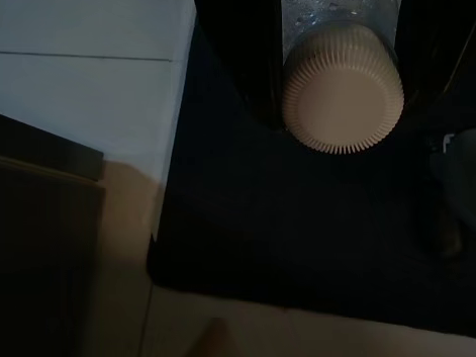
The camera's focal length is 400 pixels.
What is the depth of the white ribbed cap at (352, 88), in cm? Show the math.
Real span: about 2.4 cm
Opposite edges: (284, 88), (401, 88)
Apparent span = 401 - 284 = 117 px
Distance from the camera = focal length * real span / apparent span = 400 * 2.4 / 117 = 8.2 cm
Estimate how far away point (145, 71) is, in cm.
63.7
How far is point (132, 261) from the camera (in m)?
0.601
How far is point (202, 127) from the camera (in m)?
0.619
